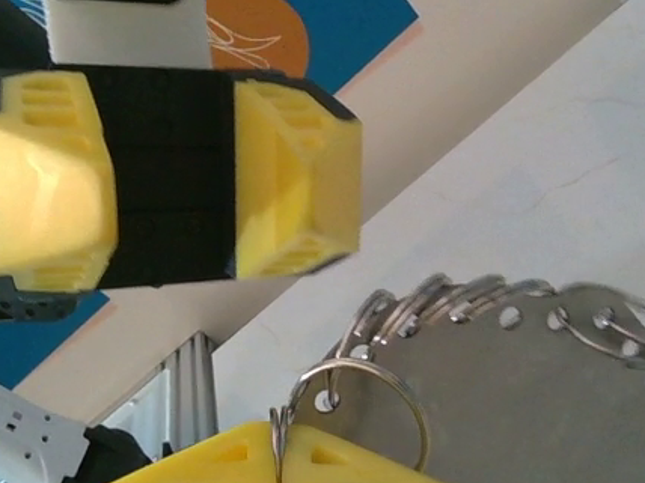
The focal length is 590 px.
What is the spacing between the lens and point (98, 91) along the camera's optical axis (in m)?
0.166

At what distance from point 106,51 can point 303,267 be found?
0.088m

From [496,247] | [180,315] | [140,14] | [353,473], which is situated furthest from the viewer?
[180,315]

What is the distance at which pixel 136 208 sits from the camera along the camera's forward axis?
0.178 metres

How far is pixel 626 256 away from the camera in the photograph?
0.462 metres

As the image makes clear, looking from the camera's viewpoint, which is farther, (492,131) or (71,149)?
(492,131)

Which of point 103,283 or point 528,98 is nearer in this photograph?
point 103,283

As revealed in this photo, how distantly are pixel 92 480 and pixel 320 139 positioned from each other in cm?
46.1

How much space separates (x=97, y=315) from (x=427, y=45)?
1.827 ft

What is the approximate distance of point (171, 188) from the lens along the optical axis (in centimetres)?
18.1

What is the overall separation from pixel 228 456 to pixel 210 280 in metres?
0.116

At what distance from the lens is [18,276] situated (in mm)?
118

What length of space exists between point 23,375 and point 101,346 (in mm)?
121

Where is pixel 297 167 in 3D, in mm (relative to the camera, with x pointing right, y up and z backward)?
(-5, 16, -126)

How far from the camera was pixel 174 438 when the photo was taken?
69.2 centimetres

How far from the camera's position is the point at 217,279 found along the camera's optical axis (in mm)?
192

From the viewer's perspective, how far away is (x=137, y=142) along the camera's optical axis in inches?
6.84

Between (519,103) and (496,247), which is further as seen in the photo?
(519,103)

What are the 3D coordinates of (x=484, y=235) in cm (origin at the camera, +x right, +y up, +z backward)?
(15.5, 0.6, -58.4)

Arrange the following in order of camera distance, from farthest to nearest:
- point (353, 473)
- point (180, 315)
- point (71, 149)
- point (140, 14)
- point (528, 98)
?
point (180, 315) > point (528, 98) > point (140, 14) > point (71, 149) > point (353, 473)

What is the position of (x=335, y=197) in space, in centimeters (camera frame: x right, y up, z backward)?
(0.3, 0.9, -12.7)

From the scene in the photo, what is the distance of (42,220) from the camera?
0.107m

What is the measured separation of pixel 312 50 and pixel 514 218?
0.310 meters
